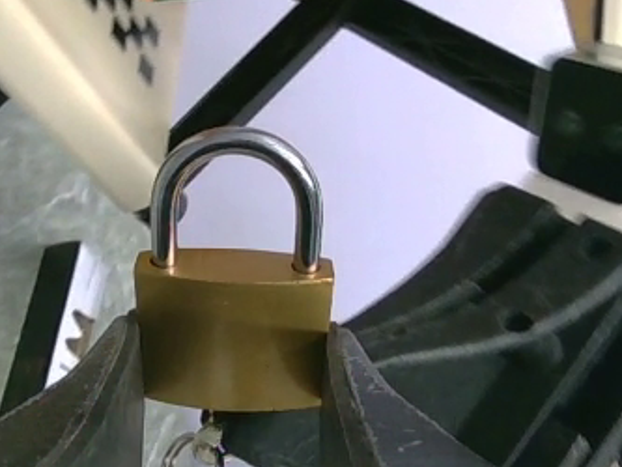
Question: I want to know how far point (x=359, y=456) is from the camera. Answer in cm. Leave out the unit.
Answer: 8.4

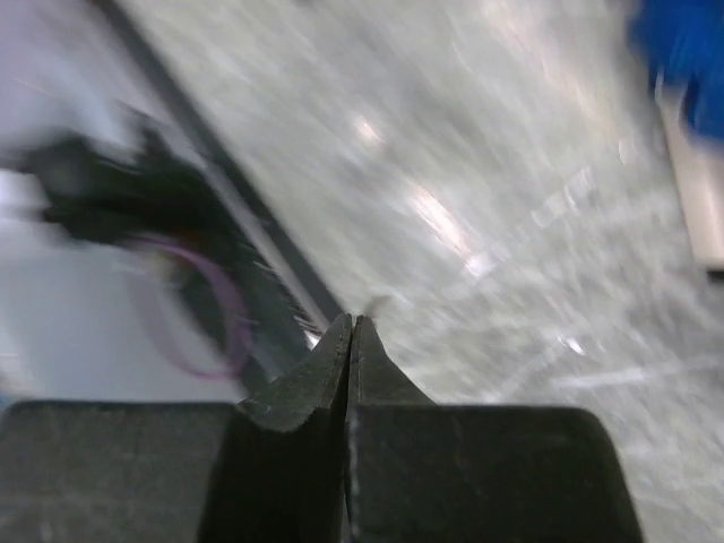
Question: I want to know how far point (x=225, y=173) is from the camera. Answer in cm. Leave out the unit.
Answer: 44.5

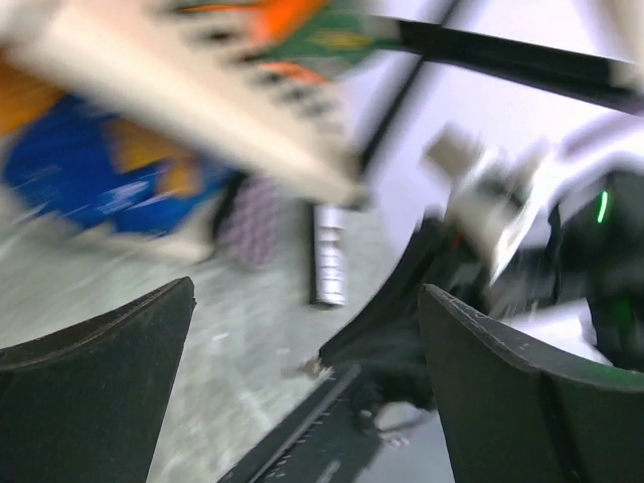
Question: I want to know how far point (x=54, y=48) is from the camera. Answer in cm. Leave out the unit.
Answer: 17.2

